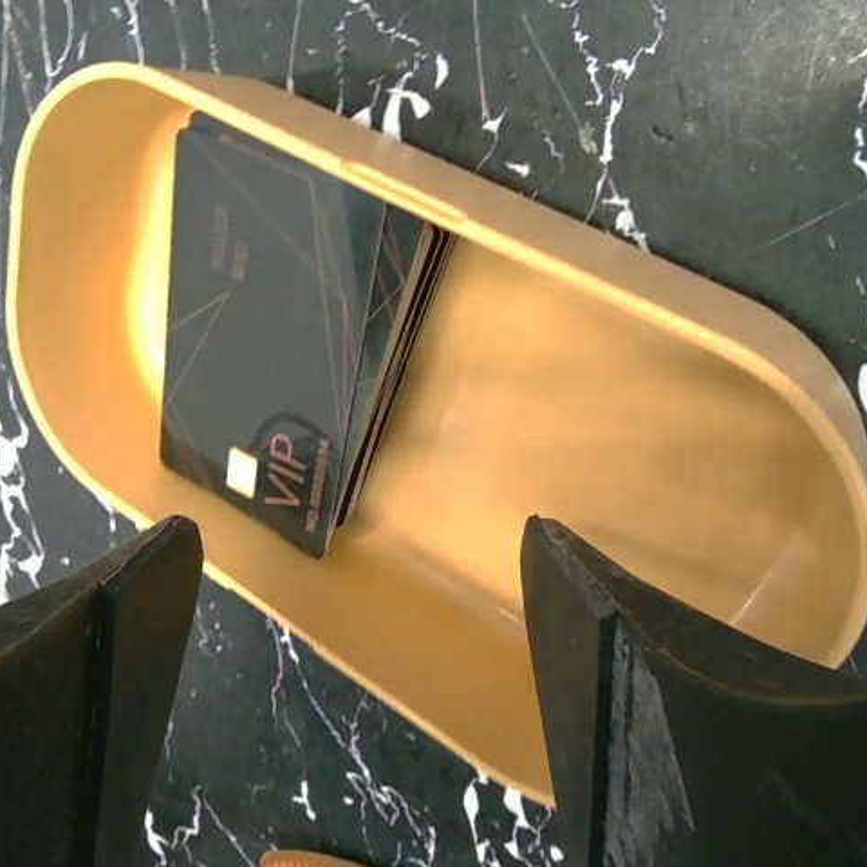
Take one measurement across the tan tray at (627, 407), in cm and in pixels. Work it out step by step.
Physical span: about 18.9 cm
Edges: (12, 235), (847, 652)
Apparent span = sqrt((847 - 12)^2 + (652 - 235)^2) = 933 px
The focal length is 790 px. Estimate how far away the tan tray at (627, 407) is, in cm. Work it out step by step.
Depth = focal length * physical span / apparent span = 790 * 18.9 / 933 = 16.0 cm
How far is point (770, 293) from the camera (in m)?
0.15
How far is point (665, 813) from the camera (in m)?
0.07
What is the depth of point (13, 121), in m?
0.23
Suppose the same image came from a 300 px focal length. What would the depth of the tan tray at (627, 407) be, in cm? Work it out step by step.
Depth = focal length * physical span / apparent span = 300 * 18.9 / 933 = 6.1 cm
